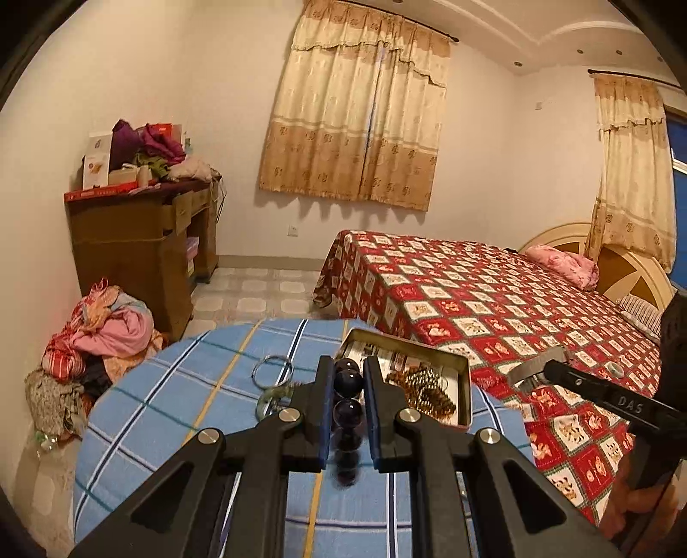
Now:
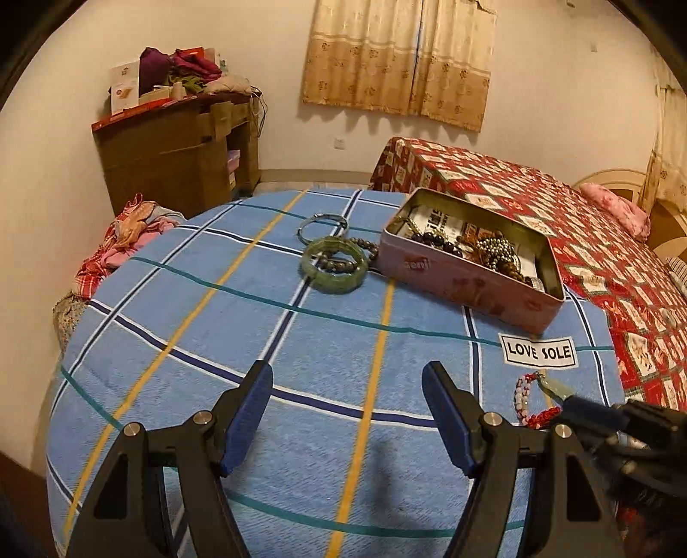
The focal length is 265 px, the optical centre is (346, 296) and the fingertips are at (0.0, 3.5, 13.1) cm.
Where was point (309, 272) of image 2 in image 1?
[262, 417]
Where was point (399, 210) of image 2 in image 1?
[336, 349]
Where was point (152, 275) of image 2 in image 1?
[140, 412]
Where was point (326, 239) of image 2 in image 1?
[275, 388]
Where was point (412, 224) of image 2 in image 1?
[348, 358]
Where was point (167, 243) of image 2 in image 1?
[146, 380]
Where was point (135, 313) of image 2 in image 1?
[134, 447]
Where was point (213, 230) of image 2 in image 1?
[182, 370]
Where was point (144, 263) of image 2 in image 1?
[129, 398]
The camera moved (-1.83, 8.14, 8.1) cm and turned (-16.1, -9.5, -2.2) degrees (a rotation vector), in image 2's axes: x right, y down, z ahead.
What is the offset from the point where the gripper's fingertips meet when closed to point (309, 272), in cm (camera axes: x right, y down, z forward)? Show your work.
Same point in image 1: (262, 417)
Lens distortion: too large to triangulate
Depth ~ 24.2 cm
Right of the camera = (x - centre x) * depth / focal length = (309 - 346) * 24.2 / 265 = -3.4 cm
Down from the camera = (y - centre y) * depth / focal length = (272 - 296) * 24.2 / 265 = -2.2 cm
Offset = (right, down, depth) - fingertips = (-3.4, -2.2, 24.2) - (0.0, 3.5, 13.1) = (-3.4, -5.7, 11.1) cm
Would closing now pinch that exact spot? no
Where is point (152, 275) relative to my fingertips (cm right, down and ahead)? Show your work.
Same point in image 1: (140, 412)
Lens distortion: too large to triangulate
Depth ~ 21.8 cm
Right of the camera ~ -19.9 cm
Down from the camera ~ -2.1 cm
Offset = (right, down, depth) - fingertips = (-19.9, -2.1, 21.8) - (0.0, 3.5, 13.1) = (-19.9, -5.6, 8.7) cm
Would closing now pinch that exact spot? no
